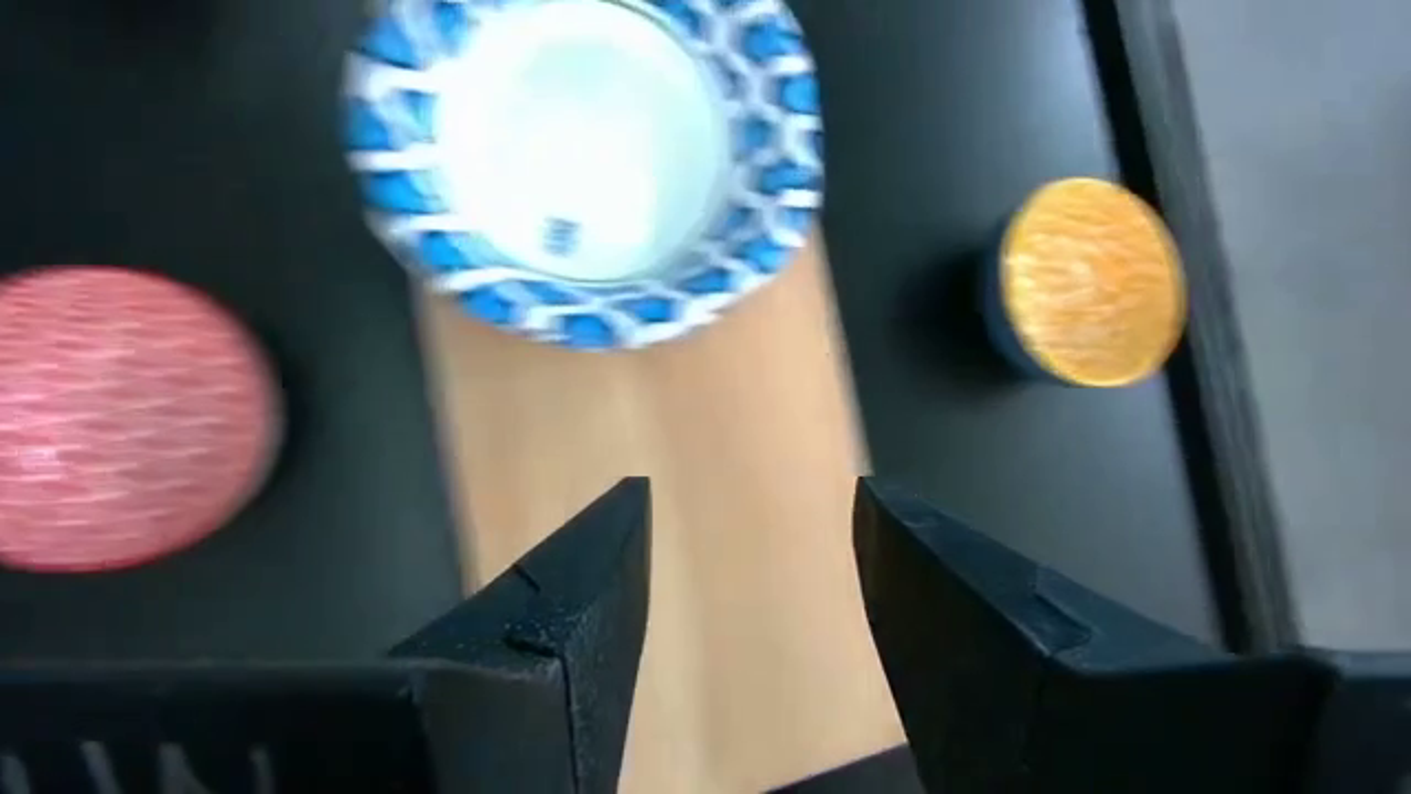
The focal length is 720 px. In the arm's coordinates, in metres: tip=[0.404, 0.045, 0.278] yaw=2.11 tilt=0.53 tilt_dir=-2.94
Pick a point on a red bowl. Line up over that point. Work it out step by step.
Red bowl: pixel (139, 411)
Spot straight below the gripper: (624, 501)
Offset right in the picture ≈ -0.203 m
Offset up in the picture ≈ 0.035 m
Picture right, in the arm's axes = (cos(yaw), sin(yaw)) = (cos(2.11), sin(2.11)) = (-0.513, 0.858)
Picture up, in the arm's axes = (-sin(yaw), cos(yaw)) = (-0.858, -0.513)
Move = offset right · picture right + offset up · picture up = -0.203 · (-0.513, 0.858) + 0.035 · (-0.858, -0.513) = (0.074, -0.192) m
Goal = tip + move = (0.404, 0.045) + (0.074, -0.192) = (0.478, -0.147) m
Length of the move = √(0.074² + (-0.192)²) = 0.206 m
Lined up to begin with (within 0.02 m)? 0.206 ≥ 0.02, so no
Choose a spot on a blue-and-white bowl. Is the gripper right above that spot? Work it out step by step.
Blue-and-white bowl: pixel (585, 133)
Spot straight below the gripper: (624, 501)
Offset right in the picture ≈ -0.027 m
Offset up in the picture ≈ 0.165 m
Picture right, in the arm's axes = (cos(yaw), sin(yaw)) = (cos(2.11), sin(2.11)) = (-0.513, 0.858)
Picture up, in the arm's axes = (-sin(yaw), cos(yaw)) = (-0.858, -0.513)
Move = offset right · picture right + offset up · picture up = -0.027 · (-0.513, 0.858) + 0.165 · (-0.858, -0.513) = (-0.128, -0.108) m
Goal = tip + move = (0.404, 0.045) + (-0.128, -0.108) = (0.276, -0.063) m
Length of the move = √((-0.128)² + (-0.108)²) = 0.167 m
Lined up (within 0.02 m)? 0.167 ≥ 0.02, so no
